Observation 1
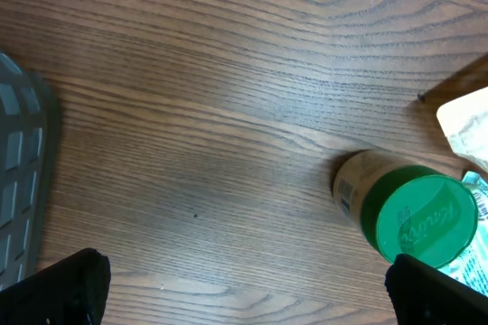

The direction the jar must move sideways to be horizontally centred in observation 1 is left.
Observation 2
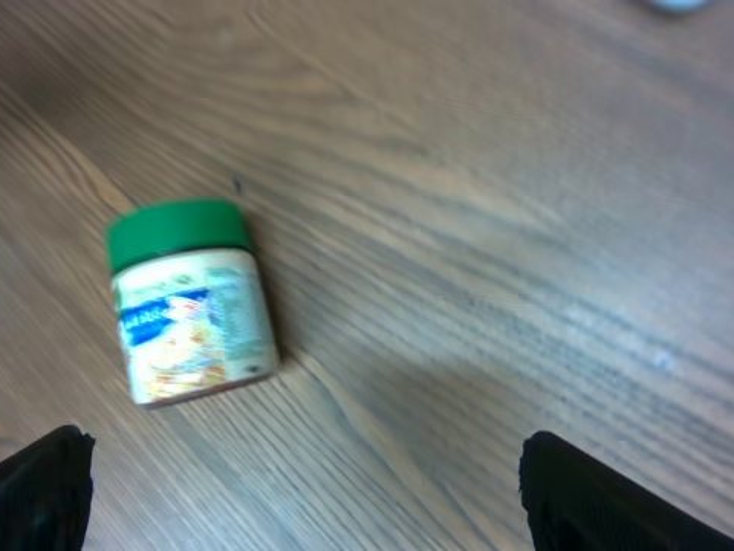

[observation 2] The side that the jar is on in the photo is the left.
